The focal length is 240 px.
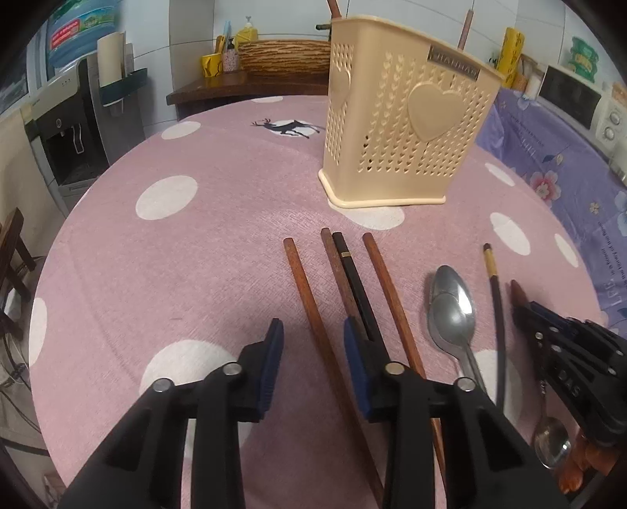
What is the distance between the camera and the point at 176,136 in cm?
28.5

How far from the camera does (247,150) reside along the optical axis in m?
0.255

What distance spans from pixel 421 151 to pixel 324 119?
0.233 meters

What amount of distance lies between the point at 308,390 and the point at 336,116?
188 millimetres

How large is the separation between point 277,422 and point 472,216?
0.866 ft

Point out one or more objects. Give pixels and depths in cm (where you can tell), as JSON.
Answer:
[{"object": "wicker basket", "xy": [282, 55]}, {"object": "microwave", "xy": [580, 102]}, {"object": "black gold-banded chopstick", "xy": [496, 298], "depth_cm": 15.4}, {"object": "water dispenser", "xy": [75, 129]}, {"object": "cream perforated utensil holder", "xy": [408, 129], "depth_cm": 14.9}]

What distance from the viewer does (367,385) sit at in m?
0.071

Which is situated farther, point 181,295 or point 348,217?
point 348,217

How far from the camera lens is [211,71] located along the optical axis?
672 mm

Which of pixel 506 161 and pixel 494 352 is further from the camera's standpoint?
pixel 506 161

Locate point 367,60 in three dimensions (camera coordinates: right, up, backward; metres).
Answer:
(0.032, 0.120, -0.102)

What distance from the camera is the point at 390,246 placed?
179 mm

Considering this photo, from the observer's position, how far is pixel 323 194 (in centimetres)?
21.1

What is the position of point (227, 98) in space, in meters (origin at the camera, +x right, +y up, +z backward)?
(-0.275, 0.524, -0.596)

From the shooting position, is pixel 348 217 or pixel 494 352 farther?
pixel 348 217

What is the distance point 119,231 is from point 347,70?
227mm

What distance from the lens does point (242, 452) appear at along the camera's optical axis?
0.288 ft

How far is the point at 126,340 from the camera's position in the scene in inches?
4.43
